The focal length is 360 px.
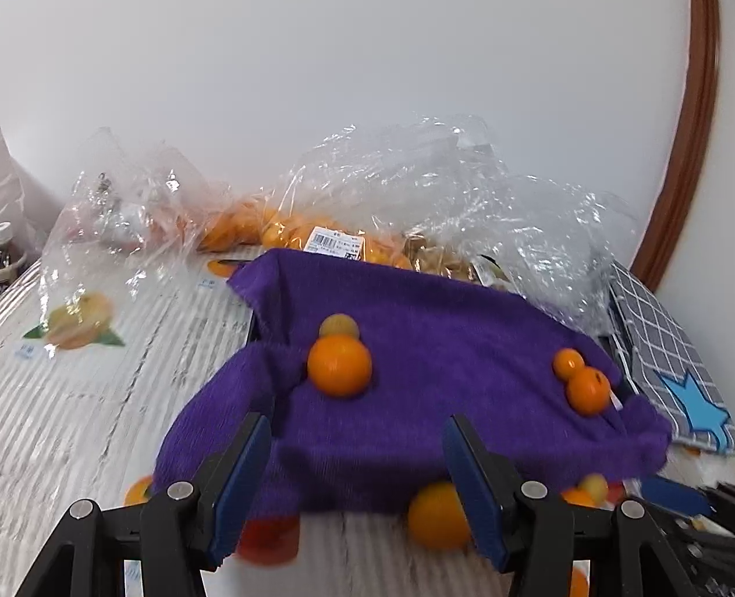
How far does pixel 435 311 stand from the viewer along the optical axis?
1.111 feet

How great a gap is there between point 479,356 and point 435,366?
0.06 metres

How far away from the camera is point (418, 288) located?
1.097 ft

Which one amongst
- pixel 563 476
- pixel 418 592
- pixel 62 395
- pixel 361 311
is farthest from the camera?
pixel 361 311

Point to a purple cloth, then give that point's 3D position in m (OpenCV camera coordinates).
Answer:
(450, 344), at (0.072, 0.039, 0.303)

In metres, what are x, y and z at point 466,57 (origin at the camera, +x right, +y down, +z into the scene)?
(0.136, -0.333, 0.396)

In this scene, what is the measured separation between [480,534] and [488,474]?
16mm

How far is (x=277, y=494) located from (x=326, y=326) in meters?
0.13

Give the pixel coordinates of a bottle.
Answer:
[2, 259]

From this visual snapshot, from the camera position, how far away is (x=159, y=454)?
133 millimetres

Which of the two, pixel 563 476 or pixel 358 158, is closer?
pixel 563 476

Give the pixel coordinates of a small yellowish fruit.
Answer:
[340,326]

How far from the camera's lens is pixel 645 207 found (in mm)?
553

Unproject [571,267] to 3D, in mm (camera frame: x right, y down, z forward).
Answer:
(247, -41, 383)

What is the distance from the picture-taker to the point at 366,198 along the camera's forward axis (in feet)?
1.34

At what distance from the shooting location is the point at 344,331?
24.2 cm

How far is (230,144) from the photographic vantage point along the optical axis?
0.40 m

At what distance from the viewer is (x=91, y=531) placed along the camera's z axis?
4.9cm

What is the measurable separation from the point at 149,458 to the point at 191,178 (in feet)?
0.84

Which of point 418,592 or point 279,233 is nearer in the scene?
point 418,592
